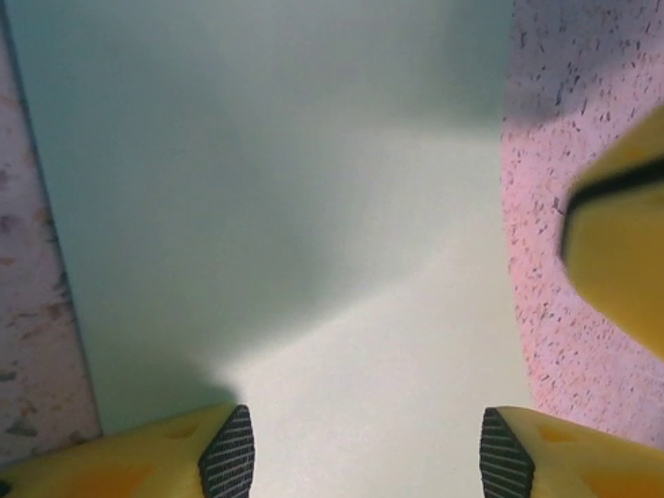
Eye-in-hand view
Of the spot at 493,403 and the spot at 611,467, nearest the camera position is the spot at 611,467.
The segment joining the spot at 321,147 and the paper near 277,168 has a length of 1 cm.
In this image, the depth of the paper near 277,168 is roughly 8 cm.
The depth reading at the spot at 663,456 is 7 cm.
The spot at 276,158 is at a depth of 8 cm.
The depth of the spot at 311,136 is 9 cm.
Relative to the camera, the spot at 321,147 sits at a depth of 9 cm.
